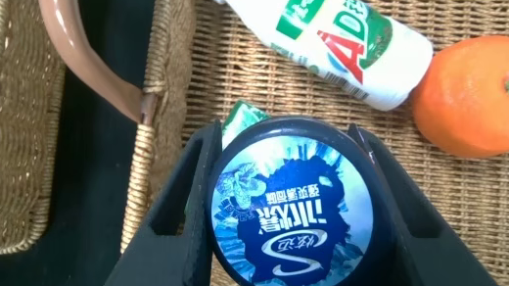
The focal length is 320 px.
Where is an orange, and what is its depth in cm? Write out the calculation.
Pixel: (484, 95)
Opposite edges: (485, 36), (485, 157)
Apparent span = 157 − 36 = 121 px
Real span ≈ 7.1 cm
Distance from the camera = focal length × real span ÷ apparent span = 320 × 7.1 ÷ 121 = 18.8 cm
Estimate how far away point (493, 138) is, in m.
0.180
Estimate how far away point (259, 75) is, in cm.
23.2
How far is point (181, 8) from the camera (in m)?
0.189
